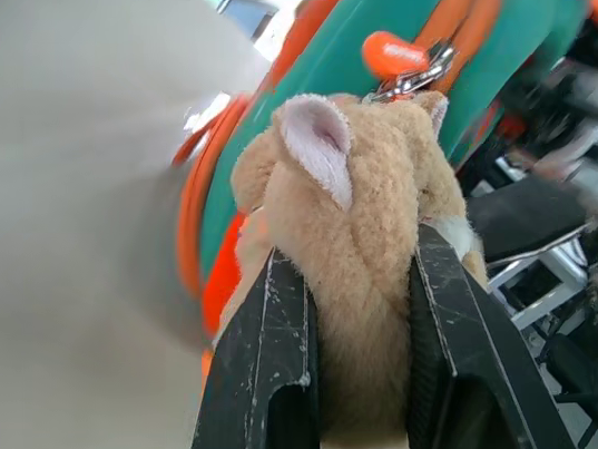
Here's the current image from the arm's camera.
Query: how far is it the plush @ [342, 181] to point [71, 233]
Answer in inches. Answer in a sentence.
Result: As the crow flies, the plush @ [342, 181] to point [71, 233] is 9.7 in.
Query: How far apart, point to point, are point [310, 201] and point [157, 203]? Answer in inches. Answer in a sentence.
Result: Point [157, 203] lies at a distance from point [310, 201] of about 11.3 in.
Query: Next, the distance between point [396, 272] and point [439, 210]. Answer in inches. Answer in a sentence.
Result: The real-world distance between point [396, 272] and point [439, 210] is approximately 1.3 in.
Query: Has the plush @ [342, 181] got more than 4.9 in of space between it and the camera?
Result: No
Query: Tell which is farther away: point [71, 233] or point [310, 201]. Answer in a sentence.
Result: In terms of distance to the camera, between point [71, 233] and point [310, 201] the larger belongs to point [71, 233].
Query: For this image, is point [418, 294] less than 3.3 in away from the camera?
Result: Yes
